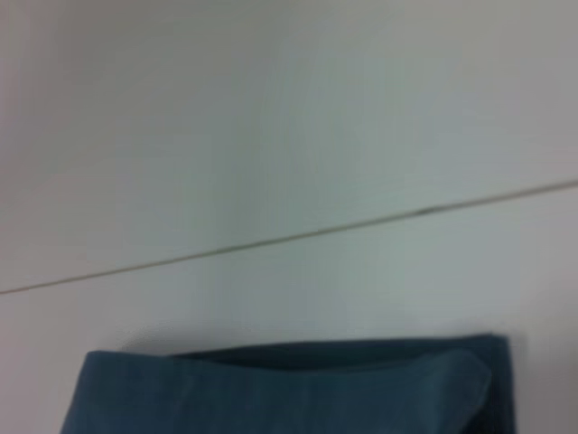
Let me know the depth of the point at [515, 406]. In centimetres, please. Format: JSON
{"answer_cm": 24.4}
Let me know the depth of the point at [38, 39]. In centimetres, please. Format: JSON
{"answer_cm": 73.9}
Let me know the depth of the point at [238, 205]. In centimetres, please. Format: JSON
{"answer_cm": 39.4}
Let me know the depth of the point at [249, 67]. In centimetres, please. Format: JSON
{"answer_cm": 48.3}
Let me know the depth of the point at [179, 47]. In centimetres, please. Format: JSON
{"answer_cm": 55.7}
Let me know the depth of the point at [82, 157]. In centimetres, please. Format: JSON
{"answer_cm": 52.8}
